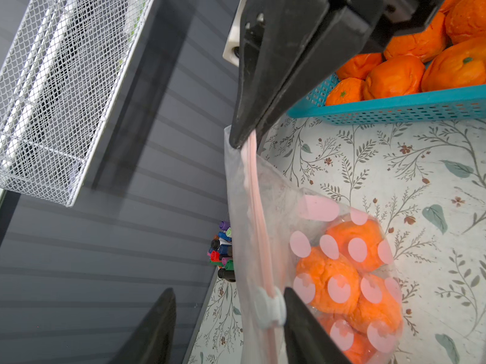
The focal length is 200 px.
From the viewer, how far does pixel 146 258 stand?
1.489ft

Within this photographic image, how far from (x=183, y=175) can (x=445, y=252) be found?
1.460 ft

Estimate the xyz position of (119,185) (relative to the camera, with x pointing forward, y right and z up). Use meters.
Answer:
(0.398, -0.254, -0.006)

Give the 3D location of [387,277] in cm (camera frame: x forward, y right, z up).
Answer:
(26.5, 17.5, -11.0)

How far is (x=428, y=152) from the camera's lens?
298mm

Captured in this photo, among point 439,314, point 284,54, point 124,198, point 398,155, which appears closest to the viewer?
point 284,54

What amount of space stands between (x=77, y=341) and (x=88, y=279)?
12.2cm

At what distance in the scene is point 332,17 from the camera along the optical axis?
0.285 feet

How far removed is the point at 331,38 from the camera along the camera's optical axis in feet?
0.296

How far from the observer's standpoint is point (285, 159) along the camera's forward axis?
1.586ft

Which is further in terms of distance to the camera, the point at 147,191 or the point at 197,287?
the point at 197,287

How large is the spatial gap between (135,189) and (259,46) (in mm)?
388

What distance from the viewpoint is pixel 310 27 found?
0.087m

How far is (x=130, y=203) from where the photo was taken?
41.6 centimetres

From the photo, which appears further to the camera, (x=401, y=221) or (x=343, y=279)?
(x=401, y=221)

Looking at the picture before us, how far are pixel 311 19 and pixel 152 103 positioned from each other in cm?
40.2

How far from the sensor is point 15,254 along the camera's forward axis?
0.319 metres

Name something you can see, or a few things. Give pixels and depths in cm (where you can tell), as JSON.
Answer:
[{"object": "zip-top bag", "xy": [269, 202]}, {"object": "zip", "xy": [253, 188], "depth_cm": 10.9}]
